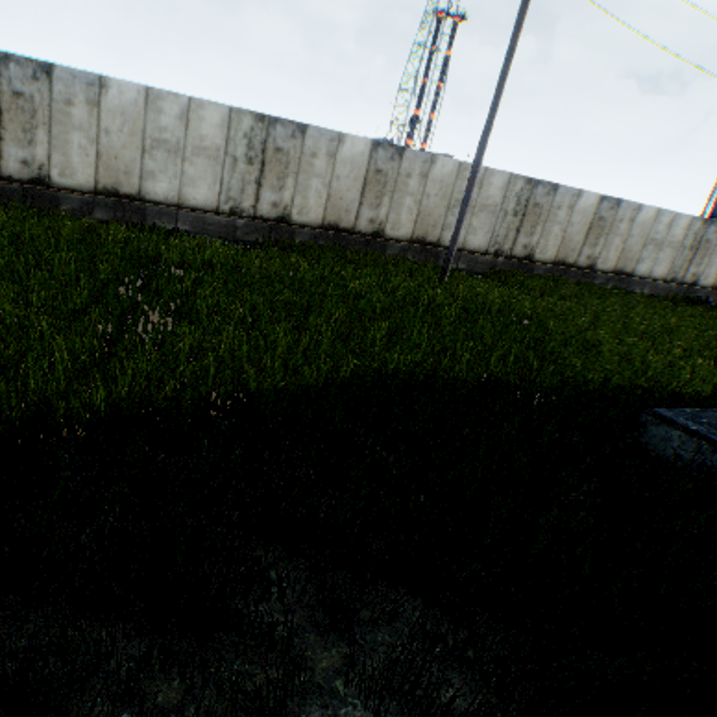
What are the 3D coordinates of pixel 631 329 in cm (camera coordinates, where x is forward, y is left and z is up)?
(1659, -683, 60)

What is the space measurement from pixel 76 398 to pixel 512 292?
618 inches

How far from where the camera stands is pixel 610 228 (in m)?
27.5

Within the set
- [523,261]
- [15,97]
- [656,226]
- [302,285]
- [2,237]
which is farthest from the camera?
[656,226]

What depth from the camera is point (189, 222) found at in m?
18.1

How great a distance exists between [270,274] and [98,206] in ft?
21.1

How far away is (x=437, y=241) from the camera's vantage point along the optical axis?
23.1m

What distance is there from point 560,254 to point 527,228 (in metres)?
2.39

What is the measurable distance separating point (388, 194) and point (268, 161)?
4.57 meters

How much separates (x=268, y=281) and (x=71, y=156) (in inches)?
299

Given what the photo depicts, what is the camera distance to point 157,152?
17.0 meters

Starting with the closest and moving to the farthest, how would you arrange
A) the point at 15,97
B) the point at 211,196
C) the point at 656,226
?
1. the point at 15,97
2. the point at 211,196
3. the point at 656,226

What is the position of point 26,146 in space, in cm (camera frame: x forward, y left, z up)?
(1526, 876, 553)

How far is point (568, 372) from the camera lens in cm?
1069

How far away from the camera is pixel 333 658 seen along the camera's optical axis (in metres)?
3.41

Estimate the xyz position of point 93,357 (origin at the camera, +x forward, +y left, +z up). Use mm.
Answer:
(6099, 2878, 12)

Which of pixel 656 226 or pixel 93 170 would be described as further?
pixel 656 226

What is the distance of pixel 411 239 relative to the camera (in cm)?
2254

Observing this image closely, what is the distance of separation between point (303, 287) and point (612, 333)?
8350 mm

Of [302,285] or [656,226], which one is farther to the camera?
[656,226]

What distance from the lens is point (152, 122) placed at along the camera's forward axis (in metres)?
16.7

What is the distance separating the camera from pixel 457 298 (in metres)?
15.2
